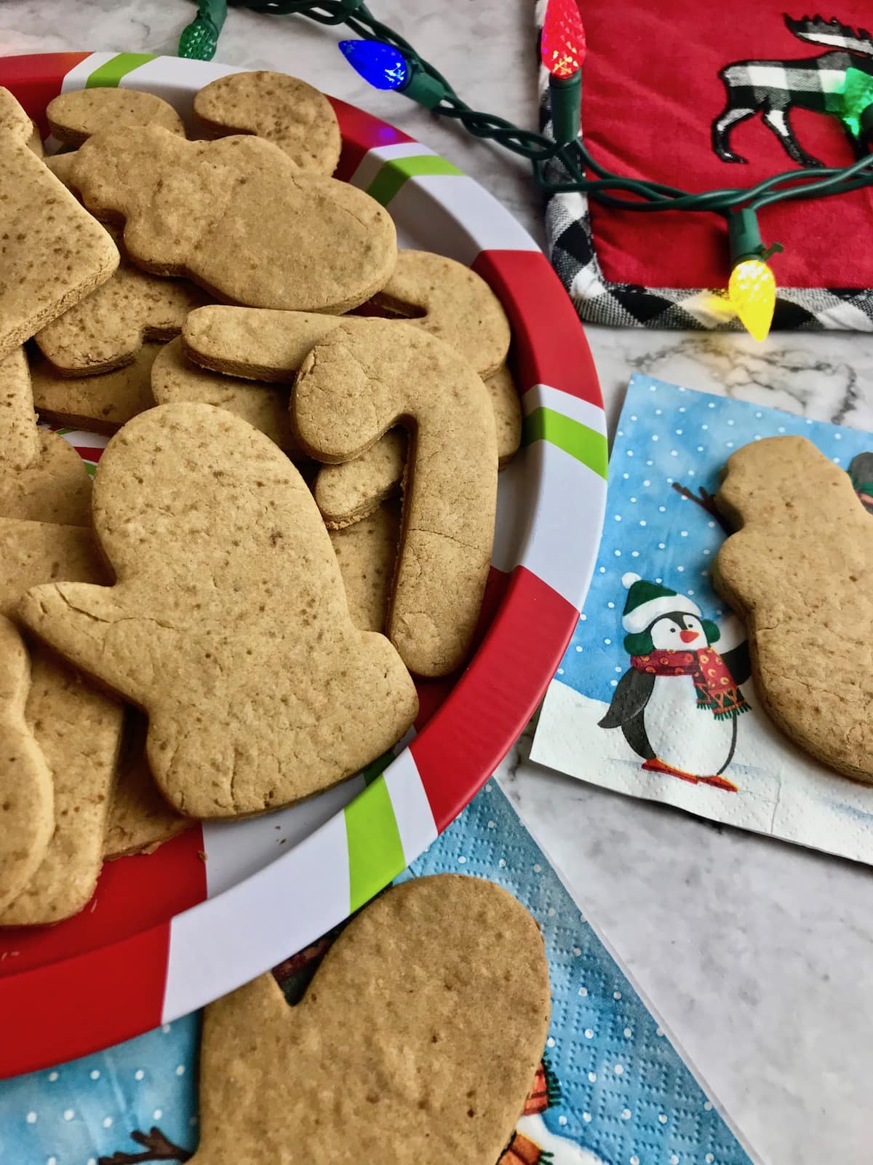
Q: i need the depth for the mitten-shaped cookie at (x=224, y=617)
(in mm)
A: 269 millimeters
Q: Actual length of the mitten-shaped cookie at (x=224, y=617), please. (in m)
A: 0.082 meters
